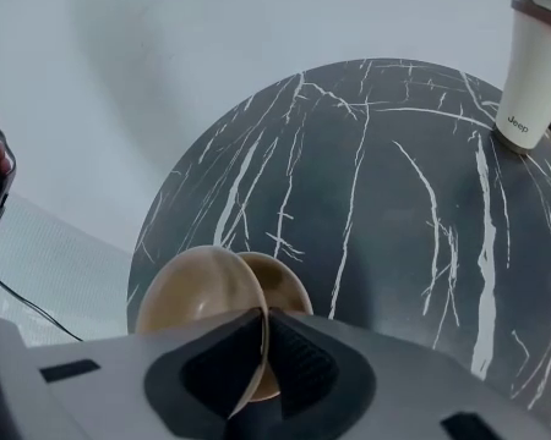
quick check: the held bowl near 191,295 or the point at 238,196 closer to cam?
The held bowl near 191,295
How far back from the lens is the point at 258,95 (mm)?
436 mm
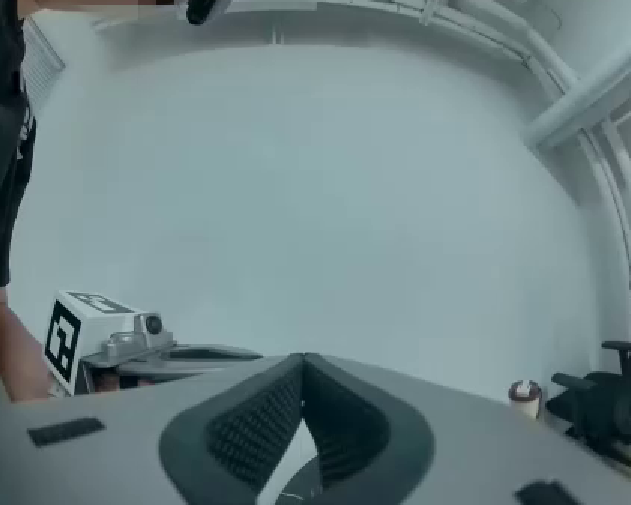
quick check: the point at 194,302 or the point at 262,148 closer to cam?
The point at 194,302
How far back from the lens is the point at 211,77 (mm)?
939 mm
